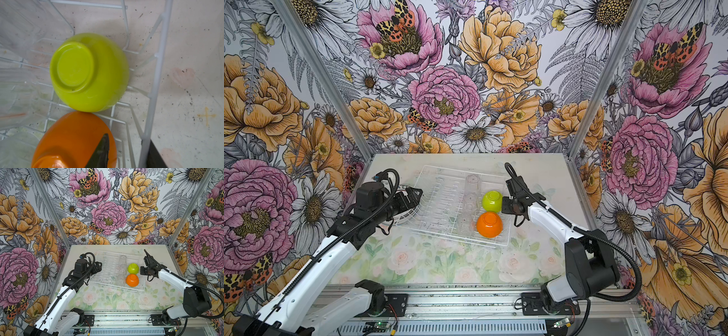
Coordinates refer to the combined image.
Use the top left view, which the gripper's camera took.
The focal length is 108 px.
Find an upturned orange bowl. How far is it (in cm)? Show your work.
Pixel: (74, 138)
Edge pixels: (41, 139), (114, 139)
Apparent size = 114 - 41 = 73 px
Actual size: about 9.4 cm
Depth = focal length * actual size / apparent size = 108 * 9.4 / 73 = 13.9 cm
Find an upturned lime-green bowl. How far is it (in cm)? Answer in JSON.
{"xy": [89, 72], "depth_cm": 11.4}
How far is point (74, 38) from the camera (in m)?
0.130
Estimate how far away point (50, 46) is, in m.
0.222
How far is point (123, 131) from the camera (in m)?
0.186
